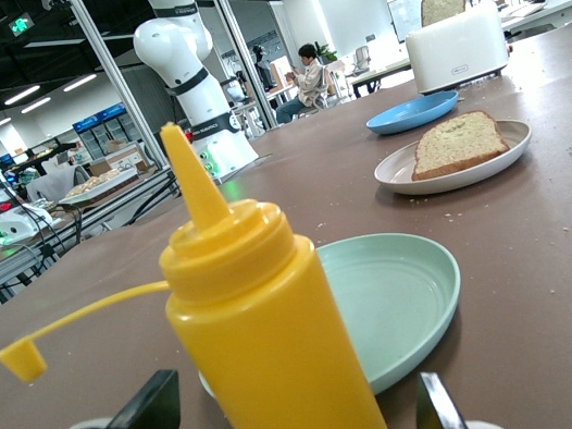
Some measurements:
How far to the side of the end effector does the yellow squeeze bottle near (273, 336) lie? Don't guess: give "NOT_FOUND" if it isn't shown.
It's 0.5 centimetres left.

